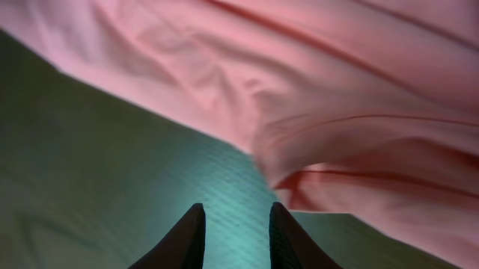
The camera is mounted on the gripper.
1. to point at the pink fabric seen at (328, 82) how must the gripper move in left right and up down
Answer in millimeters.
49 millimeters right, then 42 millimeters up
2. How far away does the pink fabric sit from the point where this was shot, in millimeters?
131 millimeters
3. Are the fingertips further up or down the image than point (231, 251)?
up
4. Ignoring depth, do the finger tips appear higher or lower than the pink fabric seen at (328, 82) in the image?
lower
